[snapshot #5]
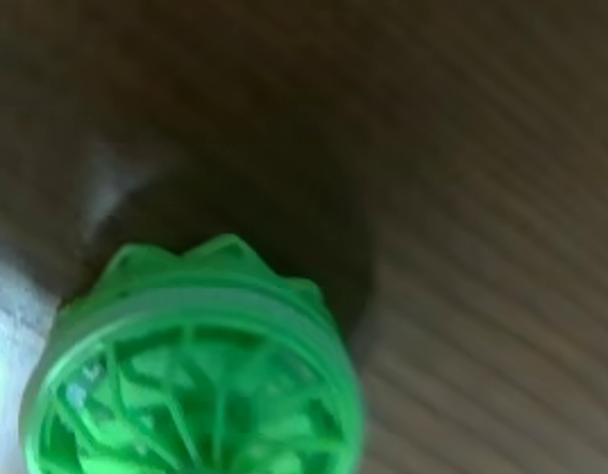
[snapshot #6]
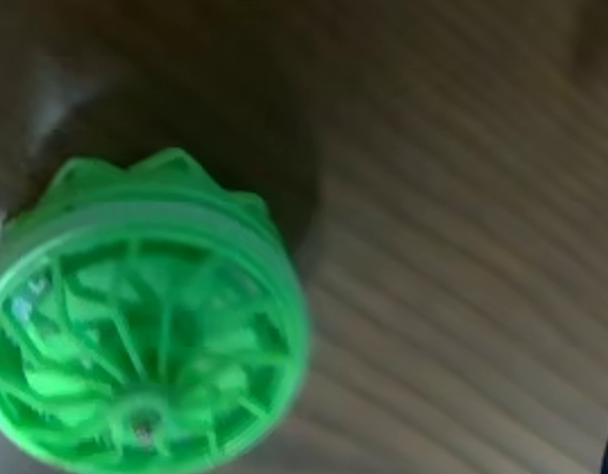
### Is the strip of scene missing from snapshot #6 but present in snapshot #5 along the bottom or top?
top

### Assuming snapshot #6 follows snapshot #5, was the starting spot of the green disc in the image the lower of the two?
yes

